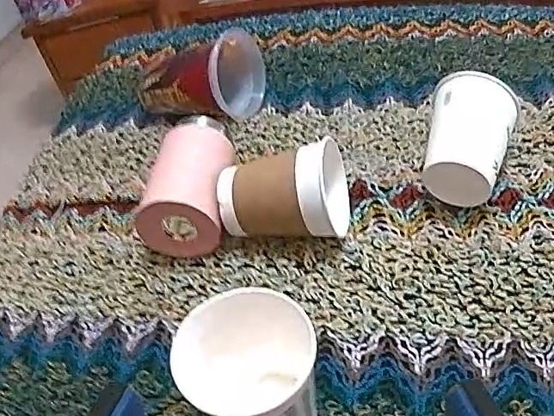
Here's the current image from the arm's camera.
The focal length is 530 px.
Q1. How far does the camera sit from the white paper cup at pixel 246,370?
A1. 25.5 centimetres

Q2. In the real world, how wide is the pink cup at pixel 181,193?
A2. 5.3 centimetres

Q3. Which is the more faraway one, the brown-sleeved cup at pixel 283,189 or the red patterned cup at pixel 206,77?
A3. the red patterned cup

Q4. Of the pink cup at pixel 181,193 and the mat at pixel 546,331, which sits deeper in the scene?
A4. the pink cup

